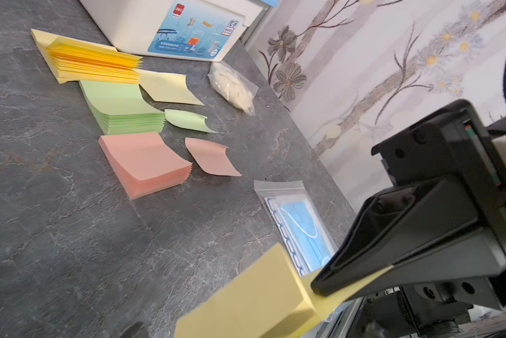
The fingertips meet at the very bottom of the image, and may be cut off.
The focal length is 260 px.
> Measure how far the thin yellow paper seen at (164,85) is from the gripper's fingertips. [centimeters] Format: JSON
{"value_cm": 42.3}
